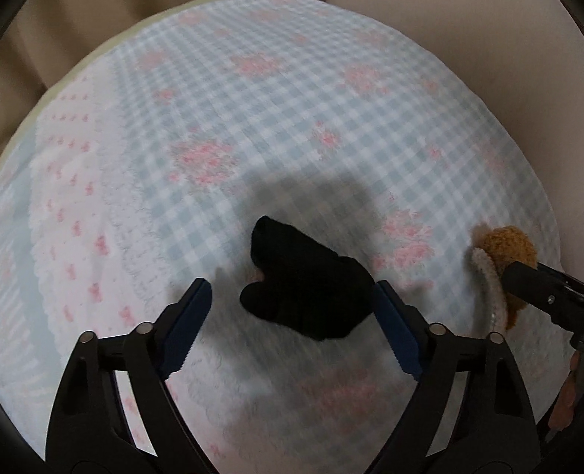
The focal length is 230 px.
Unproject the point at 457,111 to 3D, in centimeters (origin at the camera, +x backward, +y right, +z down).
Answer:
(-17.4, 18.2, -13.3)

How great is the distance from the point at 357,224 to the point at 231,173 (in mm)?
93

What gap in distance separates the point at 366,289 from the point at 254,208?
0.283ft

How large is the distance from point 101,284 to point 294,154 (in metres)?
0.182

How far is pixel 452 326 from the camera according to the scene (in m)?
0.131

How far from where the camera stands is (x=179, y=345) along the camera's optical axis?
72 mm

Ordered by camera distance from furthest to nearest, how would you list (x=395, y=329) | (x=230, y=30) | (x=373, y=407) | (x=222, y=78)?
(x=230, y=30) → (x=222, y=78) → (x=373, y=407) → (x=395, y=329)

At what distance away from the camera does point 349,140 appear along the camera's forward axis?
162 mm

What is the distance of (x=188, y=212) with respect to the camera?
0.146 meters

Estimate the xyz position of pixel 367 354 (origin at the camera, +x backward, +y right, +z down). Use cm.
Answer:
(-12.9, 4.8, 7.6)

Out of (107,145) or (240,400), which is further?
(107,145)

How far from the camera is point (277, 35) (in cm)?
20.1

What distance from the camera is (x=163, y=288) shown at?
134 mm

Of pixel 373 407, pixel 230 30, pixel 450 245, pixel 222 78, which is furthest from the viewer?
pixel 230 30

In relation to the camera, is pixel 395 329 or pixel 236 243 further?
pixel 236 243

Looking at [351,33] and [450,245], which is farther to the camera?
[351,33]

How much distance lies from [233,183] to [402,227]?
0.121m

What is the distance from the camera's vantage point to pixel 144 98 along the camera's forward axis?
172 mm

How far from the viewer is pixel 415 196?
0.153 meters

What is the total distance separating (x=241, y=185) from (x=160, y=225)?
65 millimetres

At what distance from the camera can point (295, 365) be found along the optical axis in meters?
0.127

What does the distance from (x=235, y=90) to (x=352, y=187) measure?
0.136 meters

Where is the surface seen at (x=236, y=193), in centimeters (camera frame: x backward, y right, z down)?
(-15.0, -3.7, -2.9)
